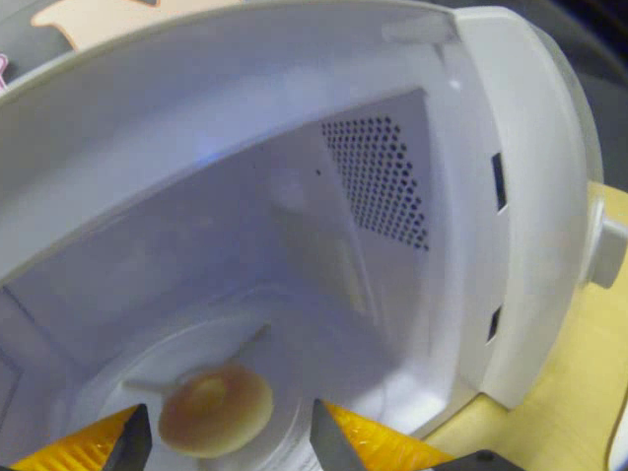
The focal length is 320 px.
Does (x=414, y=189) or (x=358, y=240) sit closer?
(x=414, y=189)

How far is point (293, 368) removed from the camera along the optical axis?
7.86 inches

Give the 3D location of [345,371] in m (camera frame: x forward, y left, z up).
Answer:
(0.190, -0.025, -0.099)

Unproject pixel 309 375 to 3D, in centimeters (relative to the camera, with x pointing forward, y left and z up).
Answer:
(19.1, -0.1, -10.4)

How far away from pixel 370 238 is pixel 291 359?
11.7cm

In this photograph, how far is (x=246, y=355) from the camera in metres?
0.22

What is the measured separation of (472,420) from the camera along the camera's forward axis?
0.17 meters

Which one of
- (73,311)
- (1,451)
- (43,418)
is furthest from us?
(73,311)

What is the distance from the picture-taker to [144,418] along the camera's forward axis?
0.10 meters

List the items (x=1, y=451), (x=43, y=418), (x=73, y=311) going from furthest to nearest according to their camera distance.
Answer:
1. (x=73, y=311)
2. (x=43, y=418)
3. (x=1, y=451)

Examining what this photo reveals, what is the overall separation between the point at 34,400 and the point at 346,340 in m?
0.27

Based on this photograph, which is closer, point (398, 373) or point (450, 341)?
point (450, 341)

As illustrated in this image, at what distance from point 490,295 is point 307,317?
16.5 cm

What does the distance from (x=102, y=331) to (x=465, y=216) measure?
0.34m

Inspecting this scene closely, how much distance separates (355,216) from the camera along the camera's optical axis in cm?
16.3

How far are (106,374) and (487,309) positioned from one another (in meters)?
0.29

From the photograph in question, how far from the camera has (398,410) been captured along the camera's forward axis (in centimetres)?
15.2

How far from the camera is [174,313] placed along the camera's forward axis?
292mm

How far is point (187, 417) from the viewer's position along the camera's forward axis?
6.12 inches

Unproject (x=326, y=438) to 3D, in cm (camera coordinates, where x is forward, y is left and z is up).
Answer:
(10.7, -1.2, -9.4)

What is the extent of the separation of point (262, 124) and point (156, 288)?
0.955 ft

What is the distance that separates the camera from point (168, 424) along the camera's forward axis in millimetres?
150

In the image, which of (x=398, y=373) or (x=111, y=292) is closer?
(x=398, y=373)
